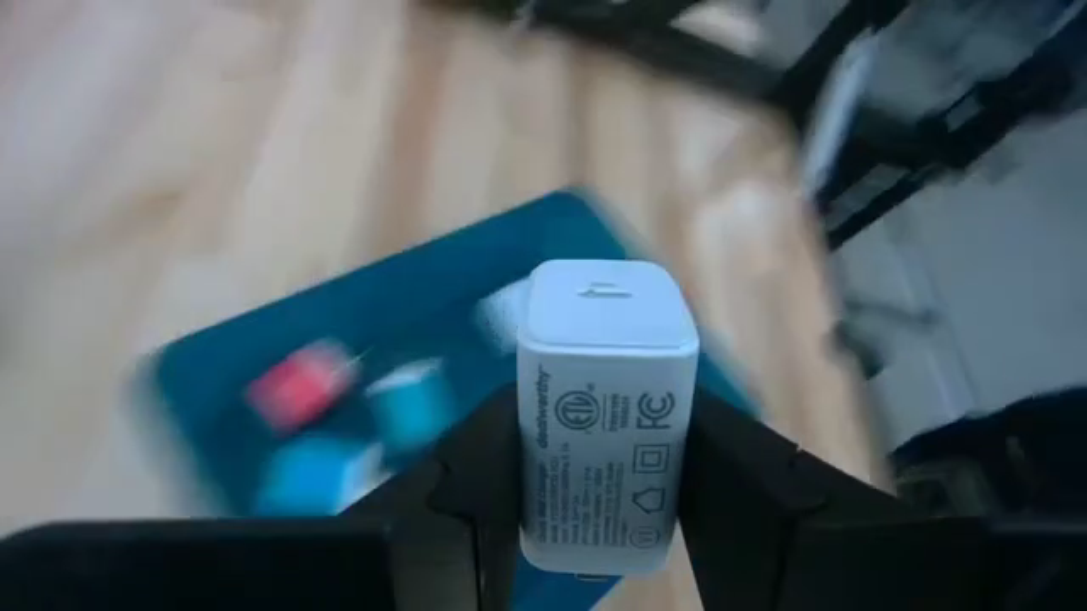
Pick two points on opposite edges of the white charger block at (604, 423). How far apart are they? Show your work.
Actual size ≈ 5.2 cm
Opposite edges: (597, 572), (612, 262)
Apparent size = √((612 - 597)² + (572 - 262)²) = 310 px
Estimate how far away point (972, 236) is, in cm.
203.9
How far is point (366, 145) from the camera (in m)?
0.385
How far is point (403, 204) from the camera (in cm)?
37.2
